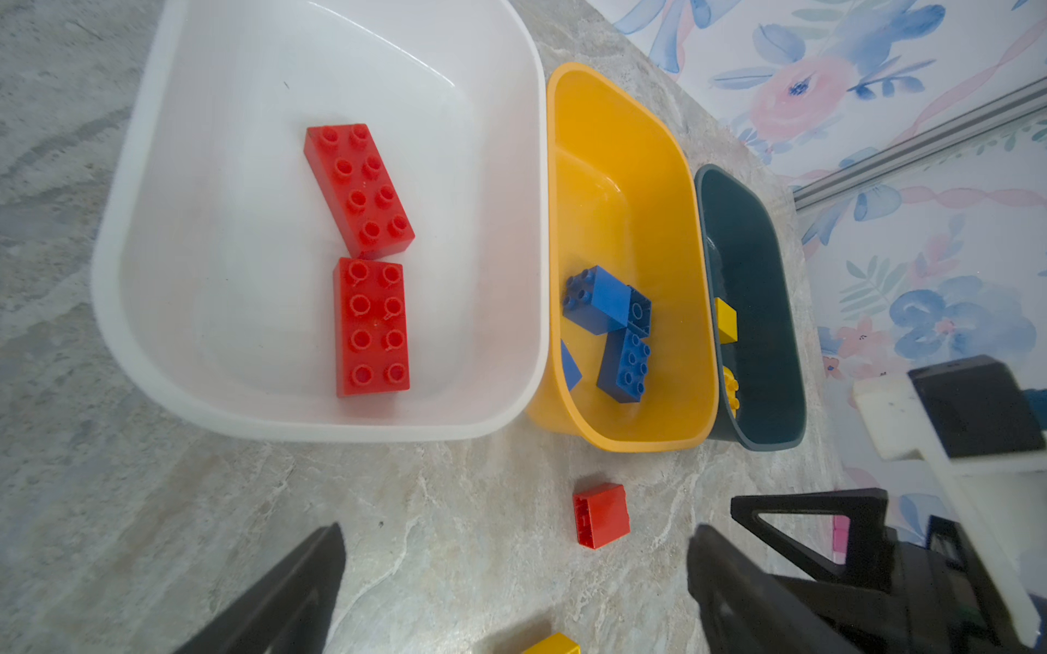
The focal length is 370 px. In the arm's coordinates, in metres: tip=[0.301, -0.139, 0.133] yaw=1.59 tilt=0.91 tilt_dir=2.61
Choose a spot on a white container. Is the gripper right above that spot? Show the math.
White container: pixel (220, 248)
Going straight down, the gripper lands at: (381, 496)
Error right in the picture ≈ -0.084 m
Error up in the picture ≈ 0.107 m
Picture right, in the arm's axes = (cos(yaw), sin(yaw)) = (cos(1.59), sin(1.59)) = (-0.019, 1.000)
Picture up, in the arm's axes = (-sin(yaw), cos(yaw)) = (-1.000, -0.019)
Move = error right · picture right + error up · picture up = -0.084 · (-0.019, 1.000) + 0.107 · (-1.000, -0.019) = (-0.105, -0.086) m
Goal = tip + move = (0.301, -0.139) + (-0.105, -0.086) = (0.196, -0.225) m
Distance to move = √((-0.105)² + (-0.086)²) = 0.136 m
Lined up (within 0.02 m)? 0.136 ≥ 0.02, so no
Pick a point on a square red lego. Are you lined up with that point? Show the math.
Square red lego: pixel (601, 512)
Going straight down, the gripper lands at: (381, 496)
Error right in the picture ≈ 0.148 m
Error up in the picture ≈ -0.019 m
Picture right, in the arm's axes = (cos(yaw), sin(yaw)) = (cos(1.59), sin(1.59)) = (-0.019, 1.000)
Picture up, in the arm's axes = (-sin(yaw), cos(yaw)) = (-1.000, -0.019)
Move = error right · picture right + error up · picture up = 0.148 · (-0.019, 1.000) + (-0.019) · (-1.000, -0.019) = (0.016, 0.148) m
Goal = tip + move = (0.301, -0.139) + (0.016, 0.148) = (0.317, 0.009) m
Distance to move = √(0.016² + 0.148²) = 0.149 m
Lined up (within 0.02 m)? 0.149 ≥ 0.02, so no
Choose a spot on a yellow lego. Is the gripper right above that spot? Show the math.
Yellow lego: pixel (728, 321)
Going straight down, the gripper lands at: (381, 496)
Error right in the picture ≈ 0.324 m
Error up in the picture ≈ 0.135 m
Picture right, in the arm's axes = (cos(yaw), sin(yaw)) = (cos(1.59), sin(1.59)) = (-0.019, 1.000)
Picture up, in the arm's axes = (-sin(yaw), cos(yaw)) = (-1.000, -0.019)
Move = error right · picture right + error up · picture up = 0.324 · (-0.019, 1.000) + 0.135 · (-1.000, -0.019) = (-0.141, 0.321) m
Goal = tip + move = (0.301, -0.139) + (-0.141, 0.321) = (0.160, 0.182) m
Distance to move = √((-0.141)² + 0.321²) = 0.351 m
Lined up (within 0.02 m)? 0.351 ≥ 0.02, so no
